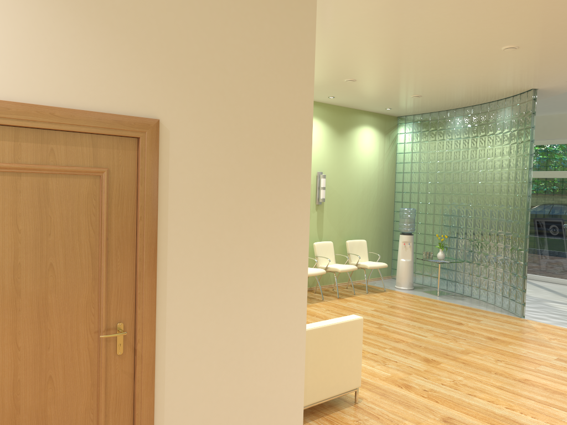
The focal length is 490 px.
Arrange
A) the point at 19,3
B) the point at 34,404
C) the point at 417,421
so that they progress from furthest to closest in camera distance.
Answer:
1. the point at 417,421
2. the point at 34,404
3. the point at 19,3

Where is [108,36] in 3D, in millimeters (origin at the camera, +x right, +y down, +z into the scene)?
(-798, -800, 2235)

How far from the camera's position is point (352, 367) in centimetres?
408

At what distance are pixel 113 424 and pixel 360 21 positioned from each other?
3.82 m

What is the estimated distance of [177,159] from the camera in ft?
8.17

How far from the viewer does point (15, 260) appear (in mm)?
2051

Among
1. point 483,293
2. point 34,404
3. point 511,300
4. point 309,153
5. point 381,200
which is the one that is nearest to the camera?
point 34,404

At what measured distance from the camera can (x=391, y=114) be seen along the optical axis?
32.1 ft

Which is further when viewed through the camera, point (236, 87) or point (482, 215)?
point (482, 215)

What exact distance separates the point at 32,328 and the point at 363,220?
7.96m

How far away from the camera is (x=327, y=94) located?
7.95 m

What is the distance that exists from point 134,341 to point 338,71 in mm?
4899

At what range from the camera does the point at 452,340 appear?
19.8ft

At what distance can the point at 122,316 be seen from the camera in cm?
236

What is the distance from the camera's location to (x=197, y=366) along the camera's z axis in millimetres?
2633

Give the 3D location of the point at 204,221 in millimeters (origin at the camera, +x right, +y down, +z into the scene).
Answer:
(-420, 46, 2611)

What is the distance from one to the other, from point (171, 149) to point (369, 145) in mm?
7538

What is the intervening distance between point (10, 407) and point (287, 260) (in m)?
1.59

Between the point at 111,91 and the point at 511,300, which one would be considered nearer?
the point at 111,91

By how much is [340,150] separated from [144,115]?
22.8 feet

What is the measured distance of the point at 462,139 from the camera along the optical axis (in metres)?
8.80

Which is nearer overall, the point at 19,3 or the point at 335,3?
the point at 19,3

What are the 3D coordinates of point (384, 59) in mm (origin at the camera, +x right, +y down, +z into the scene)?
(1185, -1795, 5756)
